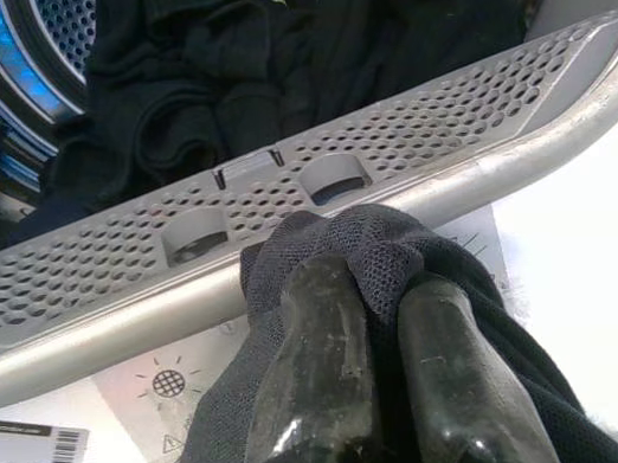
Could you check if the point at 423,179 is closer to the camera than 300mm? yes
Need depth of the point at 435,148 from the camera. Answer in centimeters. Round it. Roughly 17cm.
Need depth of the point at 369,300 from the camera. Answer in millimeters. Estimated at 78mm.
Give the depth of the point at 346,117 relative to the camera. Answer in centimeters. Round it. 20cm.
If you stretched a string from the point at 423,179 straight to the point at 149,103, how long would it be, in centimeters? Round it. That's roughly 18cm.
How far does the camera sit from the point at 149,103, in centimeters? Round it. It's about 27cm away.
